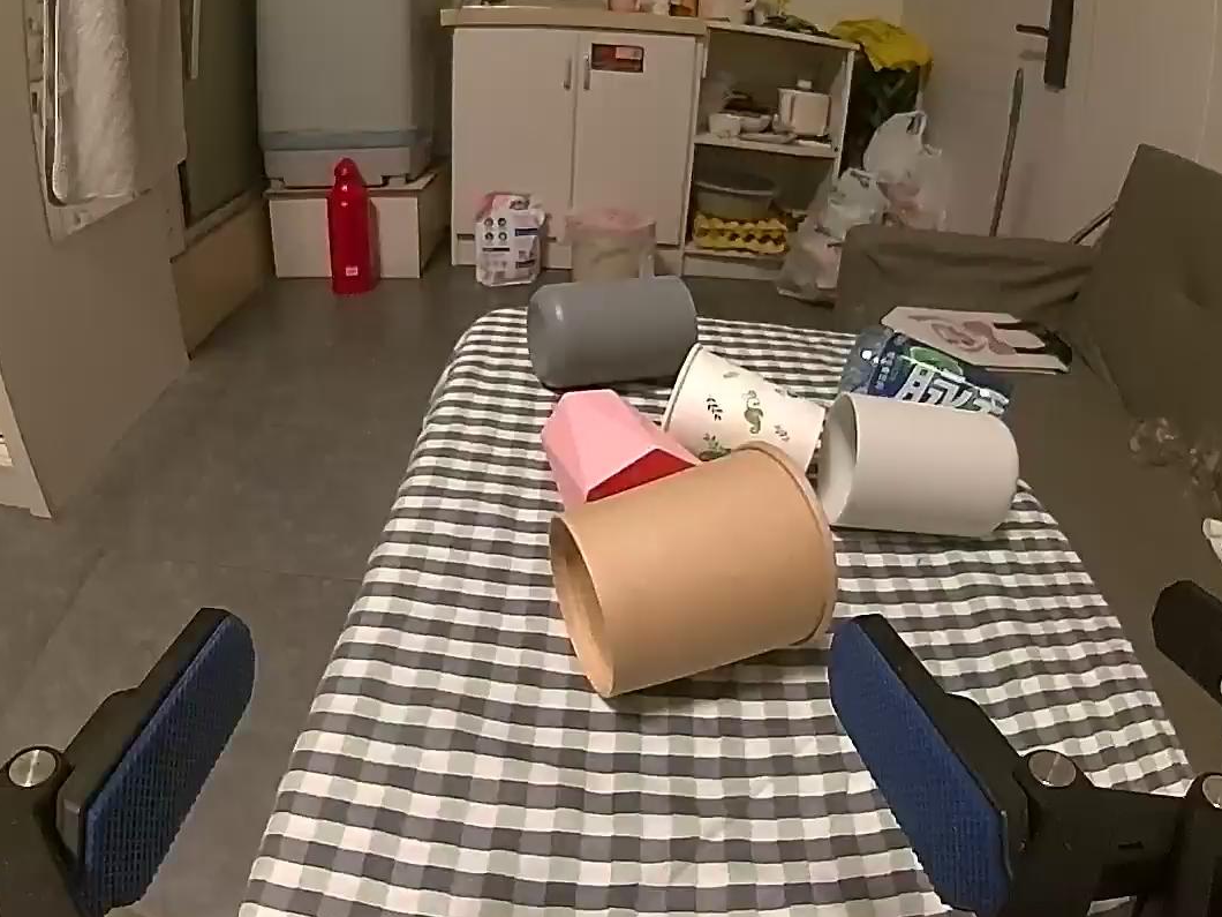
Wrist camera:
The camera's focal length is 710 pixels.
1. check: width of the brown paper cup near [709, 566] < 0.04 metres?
no
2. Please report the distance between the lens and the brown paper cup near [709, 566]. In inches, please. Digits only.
9.1
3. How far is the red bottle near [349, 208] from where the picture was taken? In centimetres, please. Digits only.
185.4
